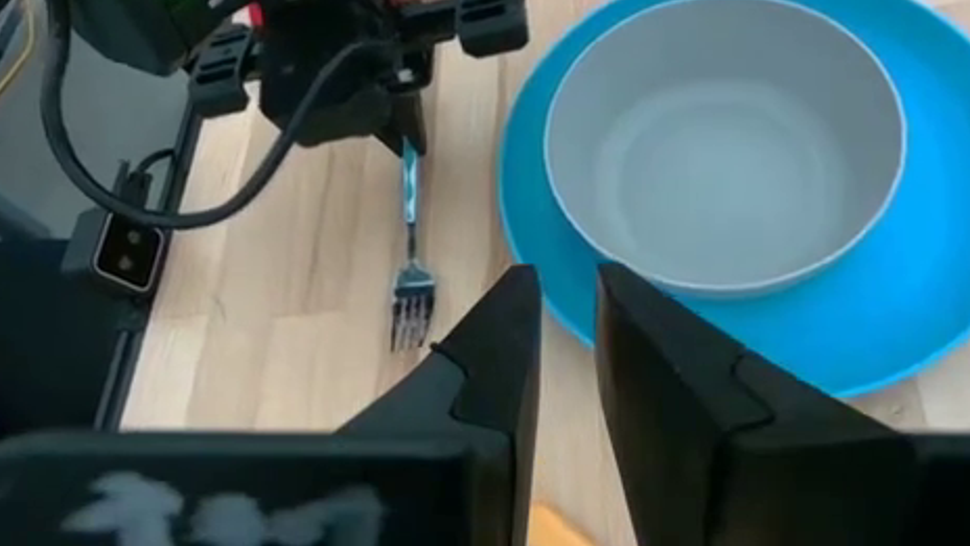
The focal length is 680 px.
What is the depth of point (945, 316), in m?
0.280
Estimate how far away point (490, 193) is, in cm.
39.8
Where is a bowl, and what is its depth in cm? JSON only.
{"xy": [726, 122], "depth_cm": 37.1}
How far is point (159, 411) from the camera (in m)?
0.381
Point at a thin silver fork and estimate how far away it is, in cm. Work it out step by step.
Location: (414, 287)
Edges: (412, 147), (412, 348)
Size in pixels = 348 − 147 = 201 px
Physical size ≈ 11.8 cm
Depth = focal length × physical size ÷ size in pixels = 680 × 11.8 ÷ 201 = 39.9 cm
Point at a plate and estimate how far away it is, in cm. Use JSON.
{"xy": [868, 321], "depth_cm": 29.9}
